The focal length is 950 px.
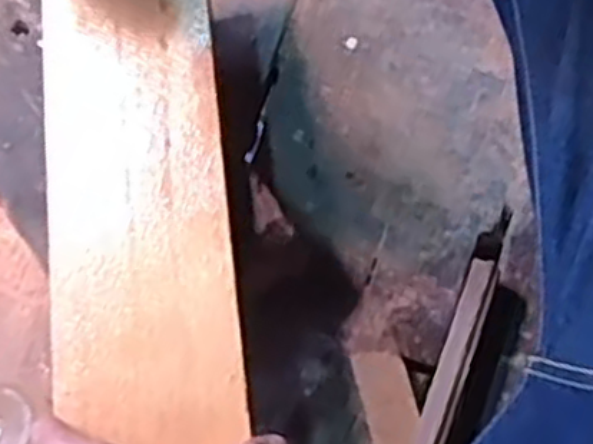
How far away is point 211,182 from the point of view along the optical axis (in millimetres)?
573

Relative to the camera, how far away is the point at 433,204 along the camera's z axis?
666mm

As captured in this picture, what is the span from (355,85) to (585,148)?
10.59 inches

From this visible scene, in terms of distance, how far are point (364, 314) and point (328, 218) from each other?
72mm

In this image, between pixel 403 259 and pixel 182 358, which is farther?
pixel 403 259

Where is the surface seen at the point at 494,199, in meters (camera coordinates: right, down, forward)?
(0.139, -0.015, 0.659)

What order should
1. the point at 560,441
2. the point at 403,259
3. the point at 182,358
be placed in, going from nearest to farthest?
the point at 560,441 < the point at 182,358 < the point at 403,259

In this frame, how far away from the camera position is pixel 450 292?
64.7cm

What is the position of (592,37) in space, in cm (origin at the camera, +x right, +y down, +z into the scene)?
(14.6, -9.0, 45.2)

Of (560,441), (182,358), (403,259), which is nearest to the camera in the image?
(560,441)

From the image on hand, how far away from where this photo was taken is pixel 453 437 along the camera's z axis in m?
0.588

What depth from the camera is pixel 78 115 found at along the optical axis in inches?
23.49

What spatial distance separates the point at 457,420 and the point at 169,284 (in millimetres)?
195

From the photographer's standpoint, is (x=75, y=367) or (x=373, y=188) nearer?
(x=75, y=367)

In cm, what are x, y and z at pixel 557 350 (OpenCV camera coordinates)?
(12.5, 6.2, 45.2)

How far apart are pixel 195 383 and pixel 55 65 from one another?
0.223 m

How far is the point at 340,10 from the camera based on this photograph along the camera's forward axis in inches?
28.07

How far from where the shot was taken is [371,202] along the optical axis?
0.675 metres

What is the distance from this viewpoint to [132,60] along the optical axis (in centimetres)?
60.0

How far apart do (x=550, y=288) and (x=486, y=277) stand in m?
0.133

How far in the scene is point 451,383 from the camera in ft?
1.921

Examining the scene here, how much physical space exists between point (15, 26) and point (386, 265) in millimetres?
297
